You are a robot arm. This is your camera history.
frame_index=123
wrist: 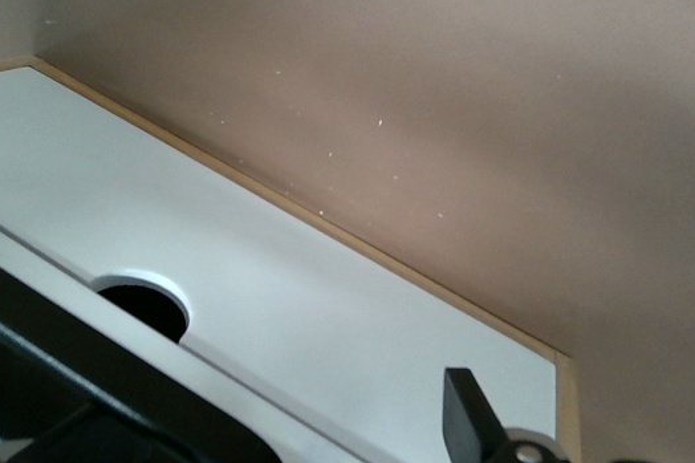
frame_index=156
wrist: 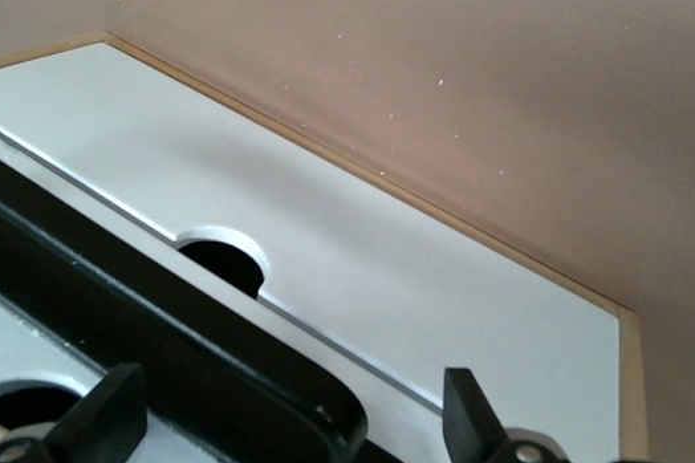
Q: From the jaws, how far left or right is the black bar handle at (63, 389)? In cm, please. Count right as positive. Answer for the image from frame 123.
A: -5.7
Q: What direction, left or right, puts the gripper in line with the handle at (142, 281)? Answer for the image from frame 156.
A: left
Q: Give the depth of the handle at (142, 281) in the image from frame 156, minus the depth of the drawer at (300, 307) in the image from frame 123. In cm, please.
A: -6.9
